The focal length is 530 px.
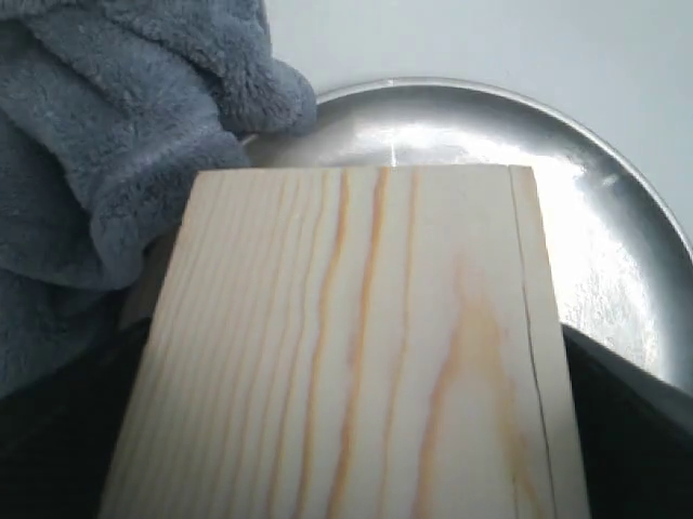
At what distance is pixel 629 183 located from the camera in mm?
235

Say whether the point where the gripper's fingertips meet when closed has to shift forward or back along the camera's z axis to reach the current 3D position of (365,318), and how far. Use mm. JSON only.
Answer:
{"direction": "back", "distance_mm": 31}

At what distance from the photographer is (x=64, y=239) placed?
204 mm

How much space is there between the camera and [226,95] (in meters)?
0.172

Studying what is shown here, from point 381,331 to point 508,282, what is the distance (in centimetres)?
2.3

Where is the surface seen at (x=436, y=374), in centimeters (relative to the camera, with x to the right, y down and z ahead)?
(1.4, 2.1, 8.3)

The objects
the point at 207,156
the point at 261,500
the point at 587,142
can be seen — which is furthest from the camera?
the point at 587,142

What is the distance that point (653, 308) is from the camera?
0.244m

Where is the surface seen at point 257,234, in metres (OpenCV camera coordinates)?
(-0.017, -0.001, 0.102)

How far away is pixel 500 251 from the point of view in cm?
9.4

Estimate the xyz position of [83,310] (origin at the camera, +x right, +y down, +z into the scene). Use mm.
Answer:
(-107, 30, 220)

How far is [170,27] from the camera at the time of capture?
16.0 centimetres

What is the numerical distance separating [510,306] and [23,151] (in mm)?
181

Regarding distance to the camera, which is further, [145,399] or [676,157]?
[676,157]

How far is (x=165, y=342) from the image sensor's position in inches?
3.59

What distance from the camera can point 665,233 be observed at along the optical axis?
9.24 inches

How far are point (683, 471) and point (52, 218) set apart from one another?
20.7cm

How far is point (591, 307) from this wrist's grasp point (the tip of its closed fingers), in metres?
0.168

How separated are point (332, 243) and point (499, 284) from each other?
0.030 metres

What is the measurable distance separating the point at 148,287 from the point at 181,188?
7.6cm

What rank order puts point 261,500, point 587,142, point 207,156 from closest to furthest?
point 261,500, point 207,156, point 587,142

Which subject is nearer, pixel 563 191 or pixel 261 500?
pixel 261 500

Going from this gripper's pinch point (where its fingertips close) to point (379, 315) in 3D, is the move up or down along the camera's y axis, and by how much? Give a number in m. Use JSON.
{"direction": "up", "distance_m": 0.021}

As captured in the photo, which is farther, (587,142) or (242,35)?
(587,142)

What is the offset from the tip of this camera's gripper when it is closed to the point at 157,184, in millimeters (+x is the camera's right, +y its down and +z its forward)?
(-57, -50, 37)

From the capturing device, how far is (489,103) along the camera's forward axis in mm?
234

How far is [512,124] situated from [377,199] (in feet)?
0.515
